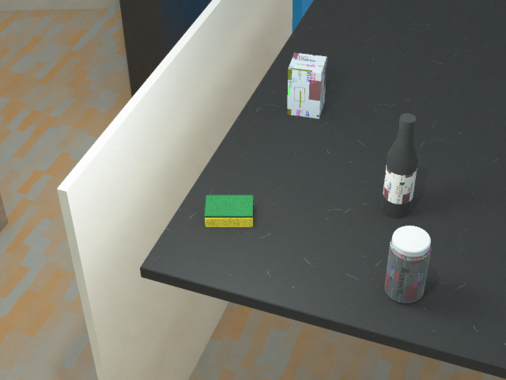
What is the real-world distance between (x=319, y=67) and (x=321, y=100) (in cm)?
8.6

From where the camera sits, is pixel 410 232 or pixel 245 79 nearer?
pixel 410 232

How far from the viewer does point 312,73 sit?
1935mm

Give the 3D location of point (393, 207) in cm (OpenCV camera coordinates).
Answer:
(28.2, 3.4, 173.9)

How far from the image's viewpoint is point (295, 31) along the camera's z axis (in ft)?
7.572

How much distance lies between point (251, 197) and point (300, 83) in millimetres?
343

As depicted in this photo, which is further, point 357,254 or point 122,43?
point 122,43

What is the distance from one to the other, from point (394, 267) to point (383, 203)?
25.0 centimetres

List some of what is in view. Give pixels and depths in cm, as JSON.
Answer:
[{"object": "box", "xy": [306, 85], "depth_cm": 196.2}, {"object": "sponge", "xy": [228, 211], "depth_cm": 173.1}]

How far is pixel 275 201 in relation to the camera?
1801 mm

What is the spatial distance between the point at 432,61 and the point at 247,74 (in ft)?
1.731

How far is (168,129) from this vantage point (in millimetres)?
1973

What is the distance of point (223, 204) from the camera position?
174.7cm

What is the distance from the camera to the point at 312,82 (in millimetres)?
1952

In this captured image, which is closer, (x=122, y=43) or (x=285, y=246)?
(x=285, y=246)

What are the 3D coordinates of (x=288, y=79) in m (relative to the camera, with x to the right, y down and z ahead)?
(0.082, -0.250, 1.962)

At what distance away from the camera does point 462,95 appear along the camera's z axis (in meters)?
2.077

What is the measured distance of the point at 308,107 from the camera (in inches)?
78.69
